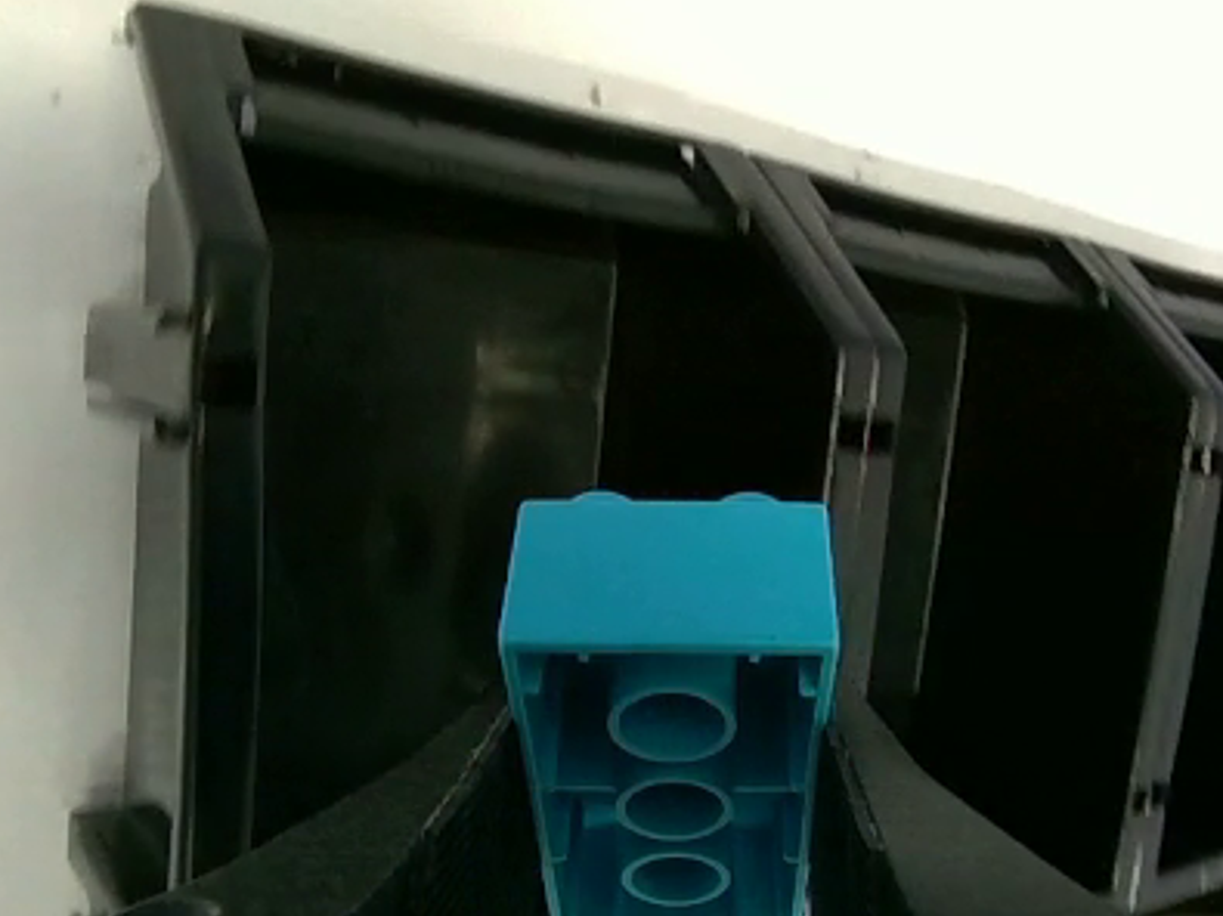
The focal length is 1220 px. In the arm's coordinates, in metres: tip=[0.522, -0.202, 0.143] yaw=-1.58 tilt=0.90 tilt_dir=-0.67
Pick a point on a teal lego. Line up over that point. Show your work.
Teal lego: pixel (667, 716)
Spot straight below the gripper: (678, 683)
Offset right in the picture: about -0.011 m
Offset up in the picture: about 0.003 m
Picture right, in the arm's axes = (cos(yaw), sin(yaw)) = (cos(-1.58), sin(-1.58)) = (-0.009, -1.000)
Picture up, in the arm's axes = (-sin(yaw), cos(yaw)) = (1.000, -0.009)
Move = offset right * picture right + offset up * picture up = -0.011 * (-0.009, -1.000) + 0.003 * (1.000, -0.009) = (0.003, 0.011) m
Goal = tip + move = (0.522, -0.202) + (0.003, 0.011) = (0.525, -0.191) m
Length of the move = sqrt(0.003^2 + 0.011^2) = 0.011 m
Lined up to begin with (within 0.02 m)? 0.011 < 0.02, so yes
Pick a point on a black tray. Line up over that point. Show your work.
Black tray: pixel (484, 128)
Spot straight below the gripper: (678, 683)
Offset right in the picture: about 0.020 m (as if seen from straight overhead; perspective puts the point's pixel left of the landing spot)
Offset up in the picture: about 0.075 m
Picture right, in the arm's axes = (cos(yaw), sin(yaw)) = (cos(-1.58), sin(-1.58)) = (-0.009, -1.000)
Picture up, in the arm's axes = (-sin(yaw), cos(yaw)) = (1.000, -0.009)
Move = offset right * picture right + offset up * picture up = 0.020 * (-0.009, -1.000) + 0.075 * (1.000, -0.009) = (0.075, -0.021) m
Goal = tip + move = (0.522, -0.202) + (0.075, -0.021) = (0.597, -0.223) m
Length of the move = sqrt(0.075^2 + (-0.021)^2) = 0.078 m
Lined up to begin with (within 0.02 m)? 0.078 >= 0.02, so no
